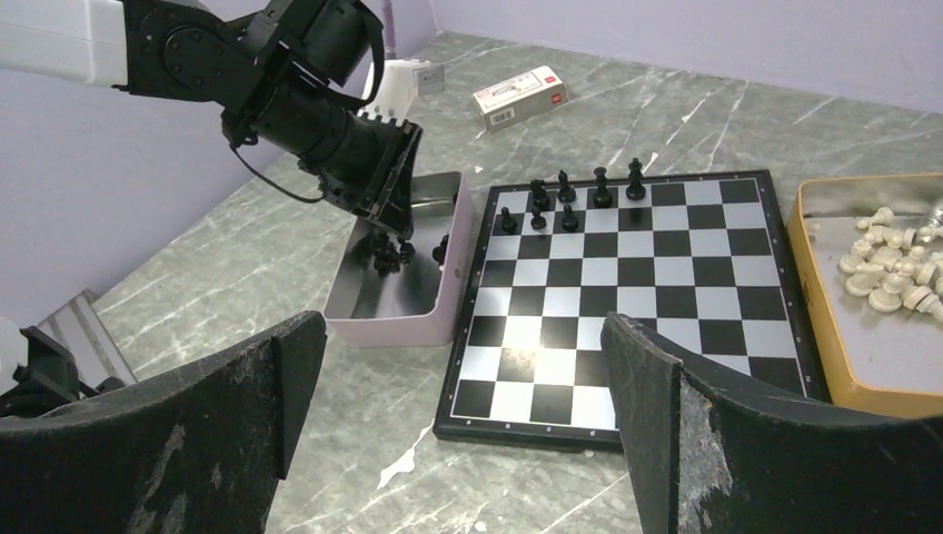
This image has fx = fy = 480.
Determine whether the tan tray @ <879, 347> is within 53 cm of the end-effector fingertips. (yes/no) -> Yes.
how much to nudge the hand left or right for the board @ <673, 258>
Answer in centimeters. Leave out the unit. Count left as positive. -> -17.6
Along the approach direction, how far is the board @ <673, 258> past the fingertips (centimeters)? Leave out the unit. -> 19.9
